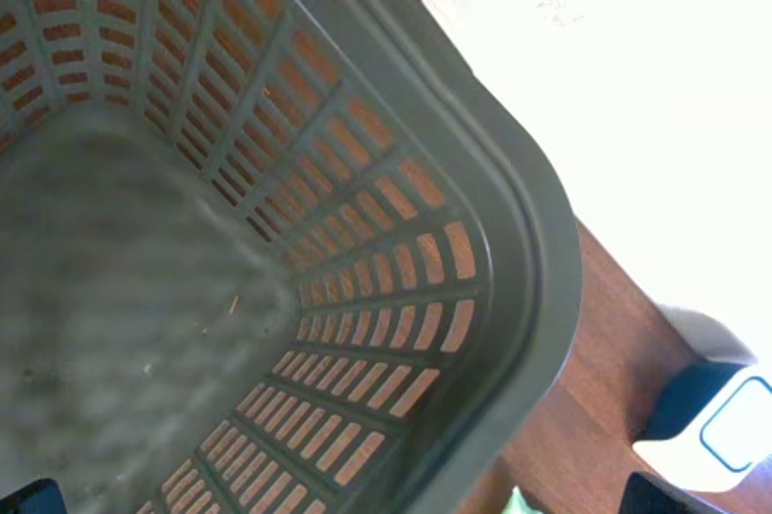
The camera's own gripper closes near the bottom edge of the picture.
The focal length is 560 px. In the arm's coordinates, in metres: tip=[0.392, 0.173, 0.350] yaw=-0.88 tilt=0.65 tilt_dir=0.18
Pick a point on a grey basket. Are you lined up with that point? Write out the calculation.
Grey basket: pixel (363, 310)
Going straight down, the gripper lands at: (185, 397)
Offset right in the picture ≈ 0.096 m
Offset up in the picture ≈ 0.060 m
Picture right, in the arm's axes = (cos(yaw), sin(yaw)) = (cos(-0.88), sin(-0.88)) = (0.637, -0.771)
Picture up, in the arm's axes = (-sin(yaw), cos(yaw)) = (0.771, 0.637)
Move = offset right * picture right + offset up * picture up = 0.096 * (0.637, -0.771) + 0.060 * (0.771, 0.637) = (0.107, -0.036) m
Target = tip + move = (0.392, 0.173) + (0.107, -0.036) = (0.499, 0.137) m
Distance to move = sqrt(0.107^2 + (-0.036)^2) = 0.113 m
Lined up (within 0.02 m)? 0.113 >= 0.02, so no
